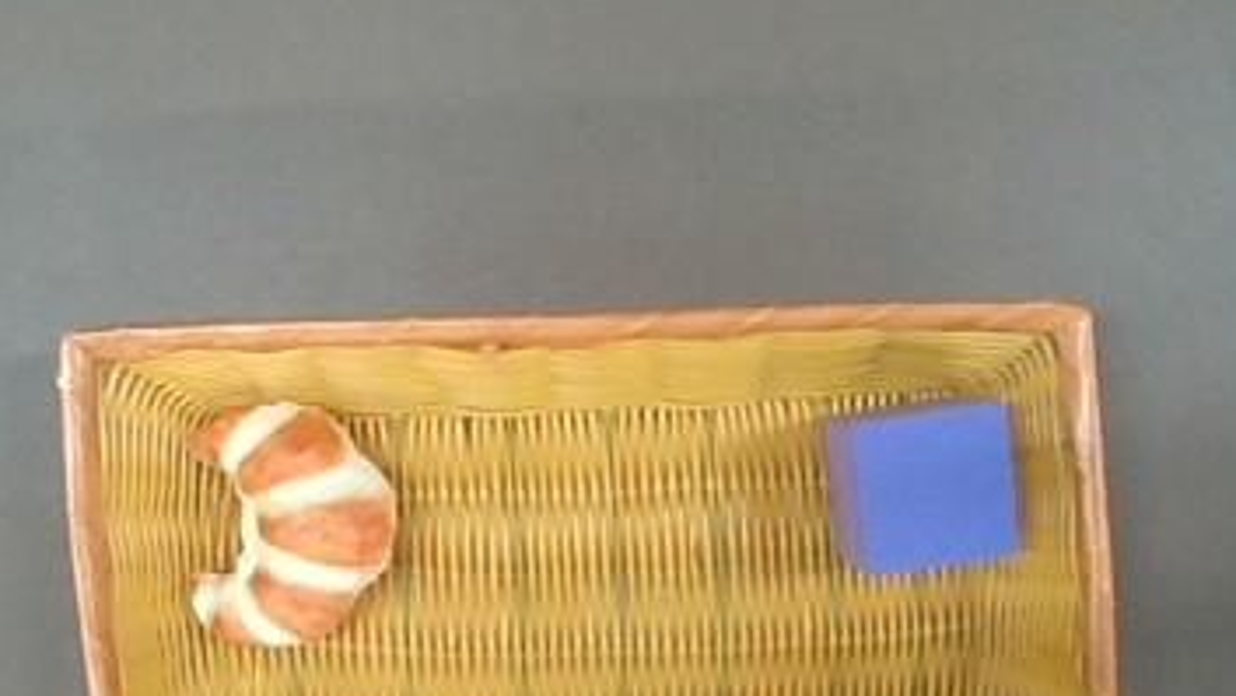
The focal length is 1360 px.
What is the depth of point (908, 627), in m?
0.589
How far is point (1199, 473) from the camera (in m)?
0.595
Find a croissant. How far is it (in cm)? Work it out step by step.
Pixel: (313, 498)
Edges: (291, 403), (295, 641)
Apparent span = √((295 − 291)² + (641 − 403)²) = 238 px
True span ≈ 9.5 cm
Distance from the camera = focal length × true span ÷ apparent span = 1360 × 9.5 ÷ 238 = 54.3 cm
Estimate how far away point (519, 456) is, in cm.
57.7
